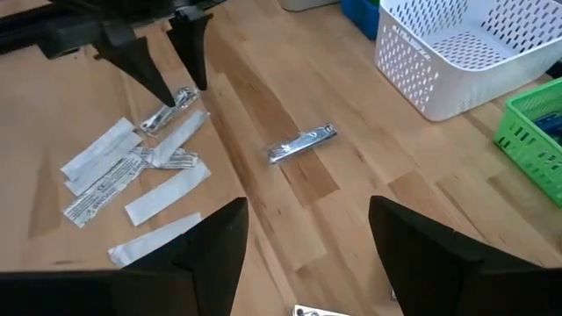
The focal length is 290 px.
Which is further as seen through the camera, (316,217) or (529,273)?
(316,217)

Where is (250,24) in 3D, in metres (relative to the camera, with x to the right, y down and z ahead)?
(-0.056, -0.214, 0.453)

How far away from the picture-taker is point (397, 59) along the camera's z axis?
1.078 ft

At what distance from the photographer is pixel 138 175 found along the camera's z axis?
313mm

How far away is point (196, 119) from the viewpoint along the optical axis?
1.151 ft

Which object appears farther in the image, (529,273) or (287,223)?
(287,223)

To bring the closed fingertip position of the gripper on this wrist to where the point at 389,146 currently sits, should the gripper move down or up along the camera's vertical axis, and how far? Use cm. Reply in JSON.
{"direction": "up", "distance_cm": 3.2}

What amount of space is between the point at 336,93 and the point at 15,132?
0.409 m

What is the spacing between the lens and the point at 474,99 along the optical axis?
1.011 feet

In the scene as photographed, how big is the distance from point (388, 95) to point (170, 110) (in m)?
0.274

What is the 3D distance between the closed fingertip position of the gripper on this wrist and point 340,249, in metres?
0.169

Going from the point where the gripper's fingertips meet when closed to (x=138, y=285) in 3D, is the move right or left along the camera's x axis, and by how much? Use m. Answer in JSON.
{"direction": "left", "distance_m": 0.031}

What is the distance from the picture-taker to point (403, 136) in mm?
323

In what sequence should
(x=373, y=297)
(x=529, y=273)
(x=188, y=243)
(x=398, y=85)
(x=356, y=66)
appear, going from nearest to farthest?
(x=529, y=273), (x=188, y=243), (x=373, y=297), (x=398, y=85), (x=356, y=66)

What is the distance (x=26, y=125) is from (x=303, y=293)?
1.307ft

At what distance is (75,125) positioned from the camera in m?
0.357

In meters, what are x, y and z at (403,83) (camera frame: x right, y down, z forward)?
(0.140, -0.088, 0.339)

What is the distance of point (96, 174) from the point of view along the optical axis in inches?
12.41

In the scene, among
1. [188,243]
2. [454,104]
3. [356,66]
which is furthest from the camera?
[356,66]

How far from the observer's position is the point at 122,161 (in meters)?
0.323

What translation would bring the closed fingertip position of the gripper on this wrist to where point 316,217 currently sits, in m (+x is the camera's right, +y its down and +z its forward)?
(0.019, 0.039, 0.169)

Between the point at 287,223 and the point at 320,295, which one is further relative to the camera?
the point at 287,223

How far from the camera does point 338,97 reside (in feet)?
1.180

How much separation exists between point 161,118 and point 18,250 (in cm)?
19.0

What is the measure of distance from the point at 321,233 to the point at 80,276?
0.248 metres

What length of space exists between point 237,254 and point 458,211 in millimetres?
259

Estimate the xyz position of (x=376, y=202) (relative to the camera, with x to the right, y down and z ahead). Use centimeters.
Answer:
(3.2, 1.6, 10.2)
